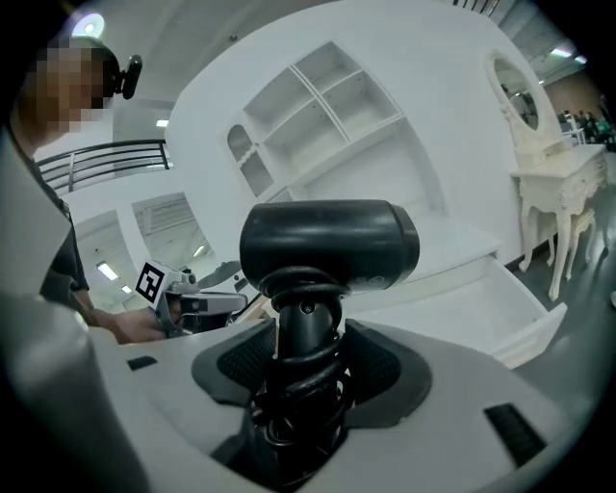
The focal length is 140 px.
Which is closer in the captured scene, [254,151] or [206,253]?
[254,151]

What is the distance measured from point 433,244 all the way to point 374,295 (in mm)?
293

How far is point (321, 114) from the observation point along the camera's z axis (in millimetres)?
703

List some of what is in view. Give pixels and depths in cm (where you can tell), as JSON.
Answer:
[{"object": "hair dryer", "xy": [327, 245], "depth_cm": 9.1}, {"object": "cord", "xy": [290, 425]}]

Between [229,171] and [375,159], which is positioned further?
[229,171]

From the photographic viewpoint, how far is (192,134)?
1216mm

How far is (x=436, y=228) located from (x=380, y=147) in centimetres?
56.2

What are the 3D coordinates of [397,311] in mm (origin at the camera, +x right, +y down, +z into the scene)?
(306, 229, 437)

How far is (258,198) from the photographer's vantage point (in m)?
0.89

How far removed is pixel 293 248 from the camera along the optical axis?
0.09m

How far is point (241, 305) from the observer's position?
0.706 feet

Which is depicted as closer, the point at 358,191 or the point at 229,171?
the point at 358,191

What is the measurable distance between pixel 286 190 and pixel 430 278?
0.80 meters

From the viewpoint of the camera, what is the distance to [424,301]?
0.40 metres

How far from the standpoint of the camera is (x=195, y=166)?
1.38 metres

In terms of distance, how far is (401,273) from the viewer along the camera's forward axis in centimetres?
10.1

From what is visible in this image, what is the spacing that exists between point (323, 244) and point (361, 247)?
26mm

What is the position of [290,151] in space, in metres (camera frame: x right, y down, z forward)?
(-0.138, -0.678, 0.933)
